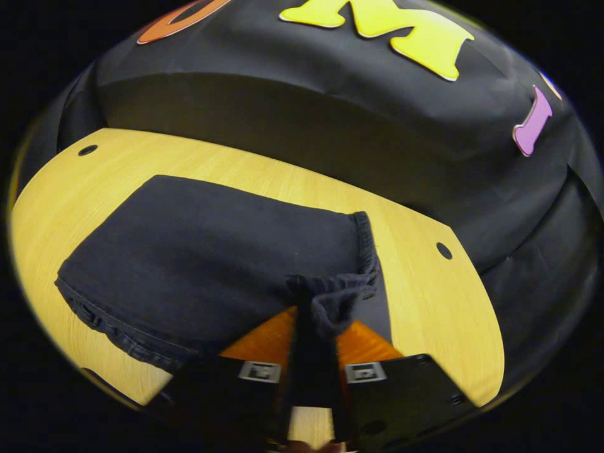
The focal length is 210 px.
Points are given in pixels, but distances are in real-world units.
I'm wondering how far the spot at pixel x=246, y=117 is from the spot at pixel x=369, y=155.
approx. 237 mm
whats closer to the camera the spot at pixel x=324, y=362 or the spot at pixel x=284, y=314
the spot at pixel x=324, y=362
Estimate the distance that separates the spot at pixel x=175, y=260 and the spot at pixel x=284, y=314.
approx. 110 mm
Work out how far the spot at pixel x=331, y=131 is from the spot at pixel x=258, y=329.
approx. 339 mm
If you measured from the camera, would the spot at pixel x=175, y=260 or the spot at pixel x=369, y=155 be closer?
the spot at pixel x=175, y=260
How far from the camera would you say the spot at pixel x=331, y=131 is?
approx. 311 mm
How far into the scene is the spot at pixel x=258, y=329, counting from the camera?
approx. 111 mm
